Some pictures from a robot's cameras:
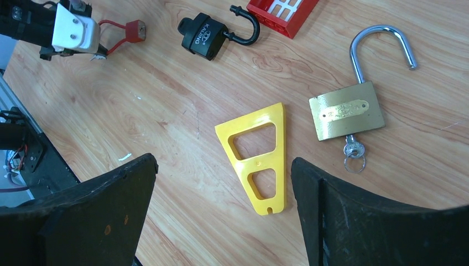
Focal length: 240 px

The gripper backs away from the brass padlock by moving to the left.
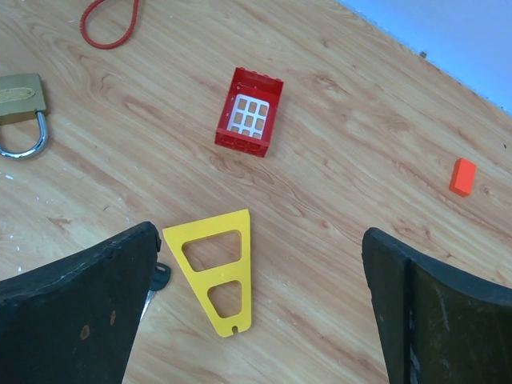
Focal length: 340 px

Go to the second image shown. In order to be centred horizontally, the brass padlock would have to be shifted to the right.
